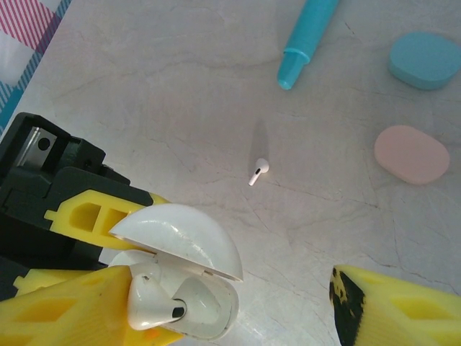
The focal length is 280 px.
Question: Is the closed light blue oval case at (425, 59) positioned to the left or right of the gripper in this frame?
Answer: Right.

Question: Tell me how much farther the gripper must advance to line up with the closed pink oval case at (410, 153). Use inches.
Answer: 6.3 inches.

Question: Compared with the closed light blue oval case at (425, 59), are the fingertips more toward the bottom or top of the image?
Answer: Bottom.

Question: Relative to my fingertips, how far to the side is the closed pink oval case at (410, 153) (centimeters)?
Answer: Right by 15.8 centimeters.

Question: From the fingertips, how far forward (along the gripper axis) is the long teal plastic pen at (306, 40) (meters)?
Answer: 0.265 meters.

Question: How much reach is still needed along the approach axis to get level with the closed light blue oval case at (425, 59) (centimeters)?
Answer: 20.7 centimeters.

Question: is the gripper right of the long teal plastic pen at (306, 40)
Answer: No.

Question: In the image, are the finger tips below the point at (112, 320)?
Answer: No.

